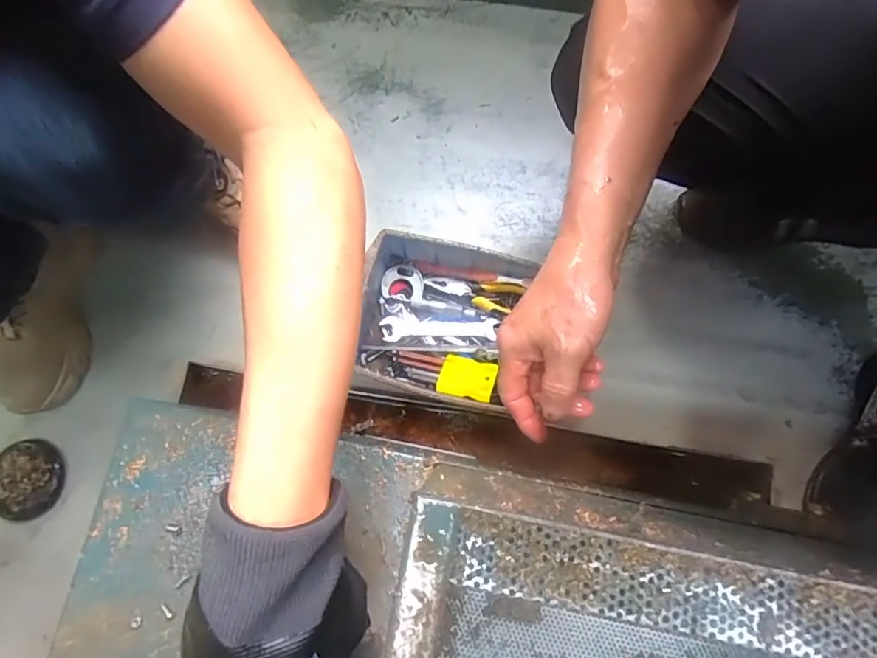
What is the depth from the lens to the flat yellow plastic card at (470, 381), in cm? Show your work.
Edges: (439, 372), (495, 385)
Actual size parallel to the image plane: about 7.0 cm
Size in pixels = sqrt((495 - 439)^2 + (385 - 372)^2) = 57 px
Focal length: about 520 px
Distance from the camera = focal length * actual size / size in pixels = 520 * 7.0 / 57 = 63.9 cm
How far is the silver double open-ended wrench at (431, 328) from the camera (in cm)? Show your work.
Edges: (378, 324), (497, 324)
Actual size parallel to the image plane: about 15.6 cm
Size in pixels = 497 - 378 = 119 px
Distance from the camera = focal length * actual size / size in pixels = 520 * 15.6 / 119 = 68.2 cm
